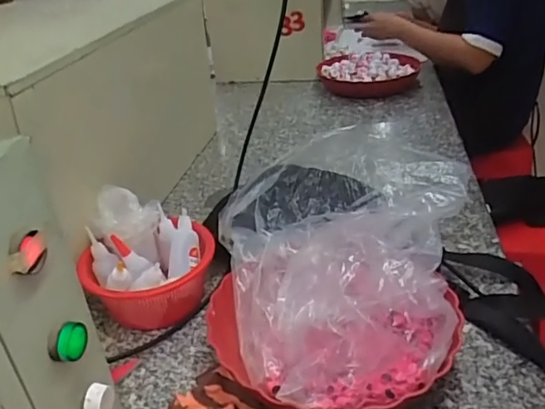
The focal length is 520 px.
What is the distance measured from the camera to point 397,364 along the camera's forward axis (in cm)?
46.9

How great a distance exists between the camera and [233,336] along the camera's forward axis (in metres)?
0.523

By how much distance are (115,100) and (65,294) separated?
92.9cm

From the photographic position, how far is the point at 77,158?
4.637 ft

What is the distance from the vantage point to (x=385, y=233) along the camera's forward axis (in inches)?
20.97

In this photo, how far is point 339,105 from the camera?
1.153m

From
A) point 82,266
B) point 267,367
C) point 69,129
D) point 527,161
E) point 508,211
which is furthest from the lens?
point 527,161

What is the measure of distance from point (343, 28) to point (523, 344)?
4.488 feet

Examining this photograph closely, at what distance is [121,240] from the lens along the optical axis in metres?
0.595

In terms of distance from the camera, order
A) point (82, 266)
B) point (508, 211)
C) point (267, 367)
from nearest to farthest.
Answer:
1. point (267, 367)
2. point (82, 266)
3. point (508, 211)

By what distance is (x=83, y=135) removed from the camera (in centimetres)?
133.7

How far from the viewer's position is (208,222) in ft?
2.133

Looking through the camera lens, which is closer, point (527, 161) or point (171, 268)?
point (171, 268)

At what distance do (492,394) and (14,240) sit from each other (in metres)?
0.423

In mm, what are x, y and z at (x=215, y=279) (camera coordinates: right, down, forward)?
(-72, 96, 663)

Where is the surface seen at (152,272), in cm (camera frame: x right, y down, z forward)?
(-12.5, 7.0, 54.2)

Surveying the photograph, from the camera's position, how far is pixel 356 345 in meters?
0.459

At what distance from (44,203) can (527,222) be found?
1.066 m

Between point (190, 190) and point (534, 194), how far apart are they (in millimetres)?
787

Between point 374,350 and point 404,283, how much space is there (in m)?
0.066

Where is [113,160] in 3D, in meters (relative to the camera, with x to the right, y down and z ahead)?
(-0.444, -0.124, 1.454)

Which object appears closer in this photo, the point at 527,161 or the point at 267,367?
the point at 267,367

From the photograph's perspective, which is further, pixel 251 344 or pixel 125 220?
pixel 125 220
